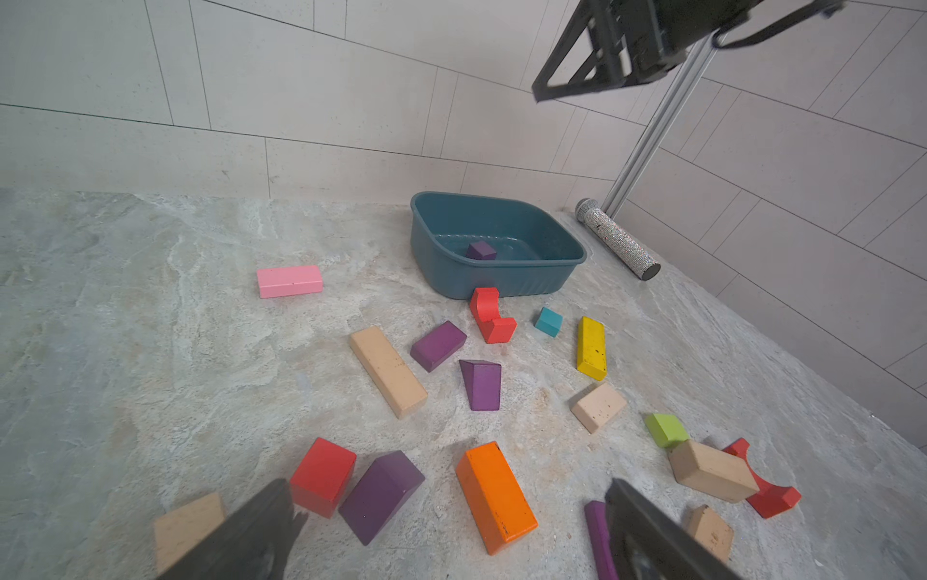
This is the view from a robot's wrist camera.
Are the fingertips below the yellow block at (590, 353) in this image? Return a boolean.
True

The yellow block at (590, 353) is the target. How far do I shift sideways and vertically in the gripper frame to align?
Right 15.9cm, then down 13.8cm

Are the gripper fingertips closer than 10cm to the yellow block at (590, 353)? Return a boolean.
False

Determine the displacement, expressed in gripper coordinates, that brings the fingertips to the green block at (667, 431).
Right 21.4cm, then down 17.1cm, then forward 17.0cm

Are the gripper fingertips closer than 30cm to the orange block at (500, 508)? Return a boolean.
True

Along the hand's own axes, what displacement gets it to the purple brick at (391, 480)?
Left 4.1cm, then down 10.6cm, then forward 7.5cm

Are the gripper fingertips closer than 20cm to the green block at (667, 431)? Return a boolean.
False

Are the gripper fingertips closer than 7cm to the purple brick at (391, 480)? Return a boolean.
False

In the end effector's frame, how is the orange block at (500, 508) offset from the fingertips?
Right 3.1cm, then down 12.9cm, then forward 7.2cm

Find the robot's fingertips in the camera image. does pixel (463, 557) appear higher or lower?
Lower

